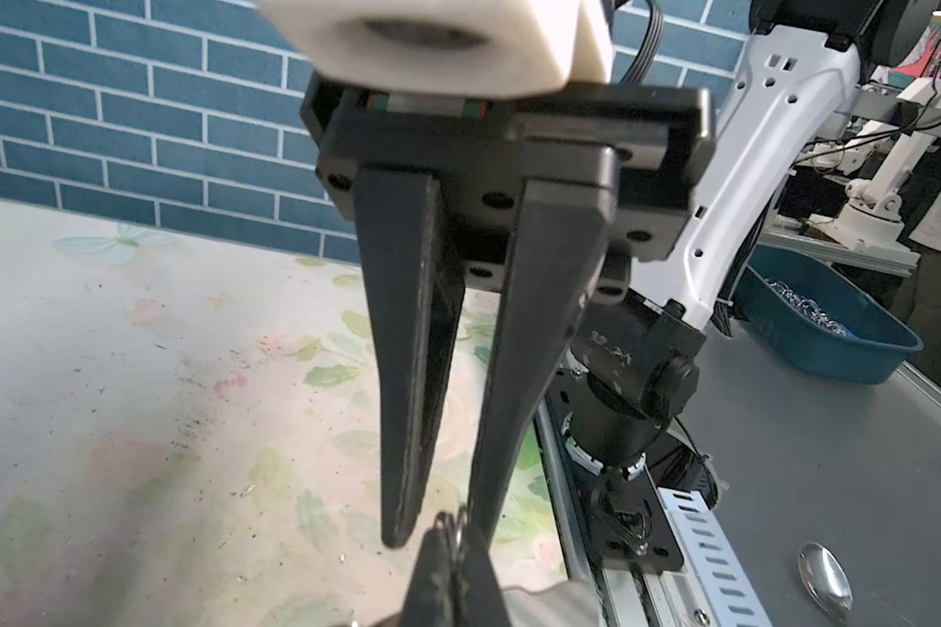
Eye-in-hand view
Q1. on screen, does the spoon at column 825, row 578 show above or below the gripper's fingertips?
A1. In the shot, the spoon at column 825, row 578 is below the gripper's fingertips.

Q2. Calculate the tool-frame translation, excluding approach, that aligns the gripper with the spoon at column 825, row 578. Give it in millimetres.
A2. Go 269 millimetres right and 282 millimetres down.

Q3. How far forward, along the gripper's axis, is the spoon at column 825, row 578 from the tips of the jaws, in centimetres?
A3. Still 16.6 centimetres.

